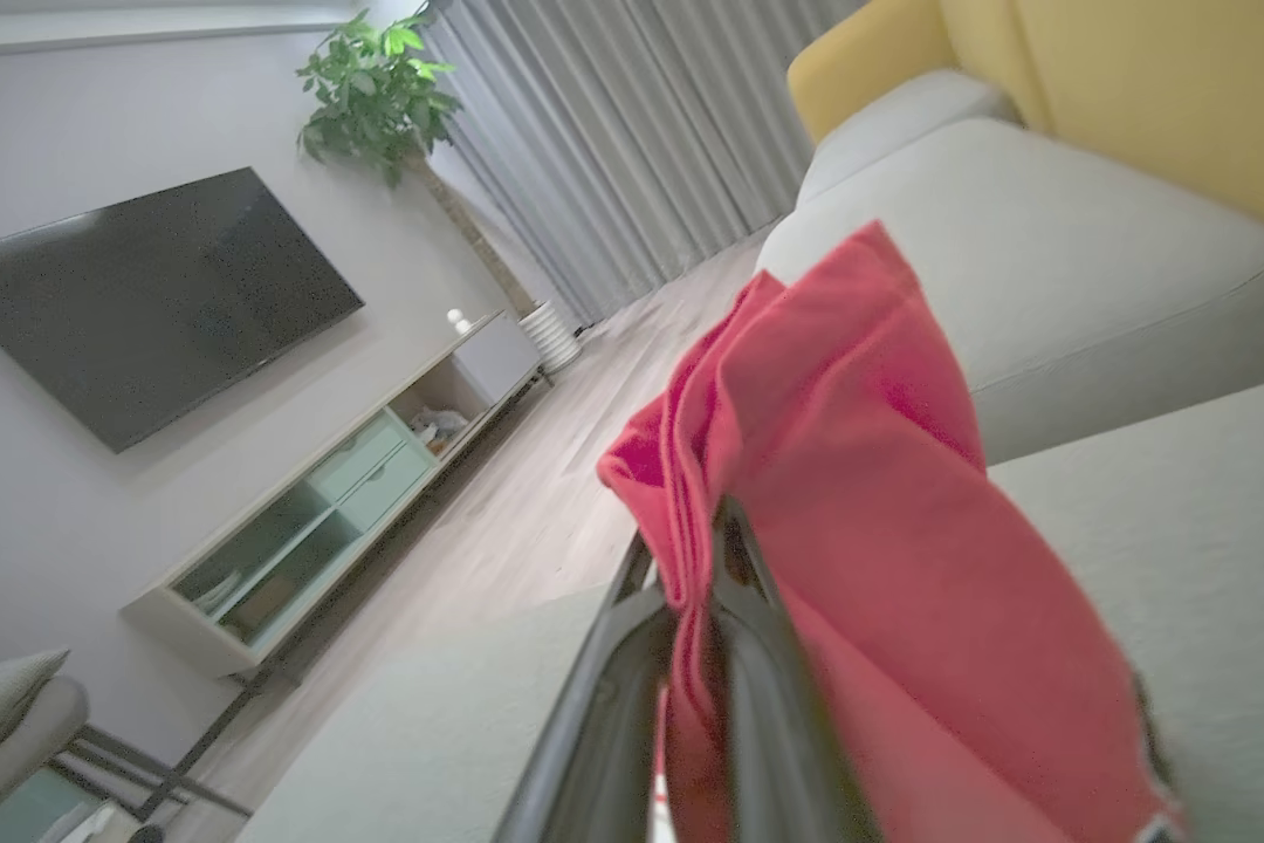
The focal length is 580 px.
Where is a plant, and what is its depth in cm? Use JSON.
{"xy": [386, 109], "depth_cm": 275.0}
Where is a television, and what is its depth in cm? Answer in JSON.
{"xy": [142, 300], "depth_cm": 188.6}
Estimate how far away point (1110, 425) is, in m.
0.439
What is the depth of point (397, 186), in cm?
306.1
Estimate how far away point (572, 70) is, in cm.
319.1
